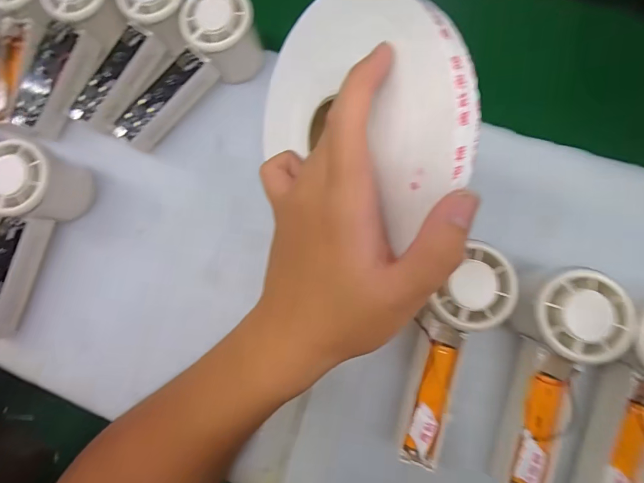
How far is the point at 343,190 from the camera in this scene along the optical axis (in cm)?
16.3

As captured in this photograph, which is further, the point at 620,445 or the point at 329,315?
the point at 620,445

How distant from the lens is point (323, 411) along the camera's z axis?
293 millimetres

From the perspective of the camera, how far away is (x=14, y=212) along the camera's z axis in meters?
0.255

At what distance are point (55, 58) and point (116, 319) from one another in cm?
22.7

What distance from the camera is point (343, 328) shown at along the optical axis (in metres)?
0.181

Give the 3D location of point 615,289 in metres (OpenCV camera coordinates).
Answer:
(0.182, 0.029, 0.239)

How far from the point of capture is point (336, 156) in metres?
0.160

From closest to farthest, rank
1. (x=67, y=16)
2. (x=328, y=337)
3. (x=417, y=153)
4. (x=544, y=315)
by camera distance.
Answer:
(x=417, y=153)
(x=328, y=337)
(x=544, y=315)
(x=67, y=16)

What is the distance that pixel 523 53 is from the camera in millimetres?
546

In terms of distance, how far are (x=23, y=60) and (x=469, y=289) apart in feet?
1.338

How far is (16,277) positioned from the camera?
0.279m

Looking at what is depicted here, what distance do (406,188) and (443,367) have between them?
0.155m

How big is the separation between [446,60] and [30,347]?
0.362m

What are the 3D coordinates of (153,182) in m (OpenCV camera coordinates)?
(-0.146, -0.052, 0.310)

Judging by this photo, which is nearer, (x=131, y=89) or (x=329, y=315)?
(x=329, y=315)

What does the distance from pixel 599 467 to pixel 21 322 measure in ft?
1.427

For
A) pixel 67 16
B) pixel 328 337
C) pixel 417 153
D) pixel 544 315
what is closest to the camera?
pixel 417 153

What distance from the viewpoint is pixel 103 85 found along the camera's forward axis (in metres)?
0.295

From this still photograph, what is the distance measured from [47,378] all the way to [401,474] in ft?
0.937

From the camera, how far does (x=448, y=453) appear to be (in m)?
0.288

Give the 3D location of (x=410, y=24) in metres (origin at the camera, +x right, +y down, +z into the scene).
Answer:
(0.038, -0.095, 0.156)
